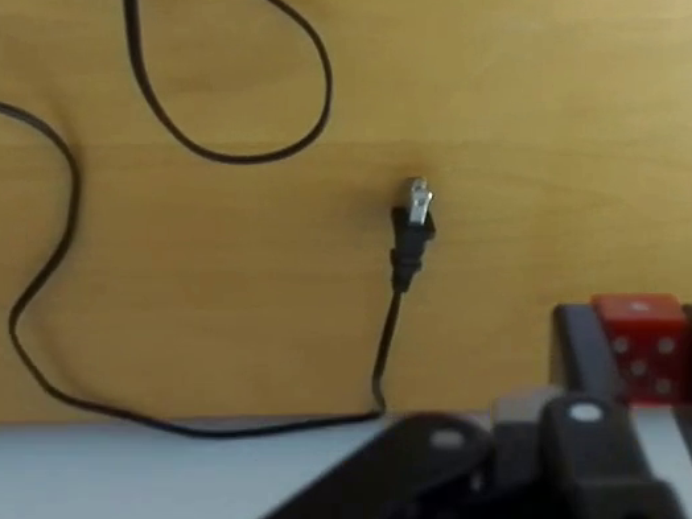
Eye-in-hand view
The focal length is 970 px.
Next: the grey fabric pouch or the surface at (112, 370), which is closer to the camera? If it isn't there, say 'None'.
None
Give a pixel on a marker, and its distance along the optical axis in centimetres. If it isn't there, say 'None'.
None
Give a pixel on the small red die, and its distance along the optical axis in centimetres. If it isn't there, say 'None'.
(649, 349), 15.3cm
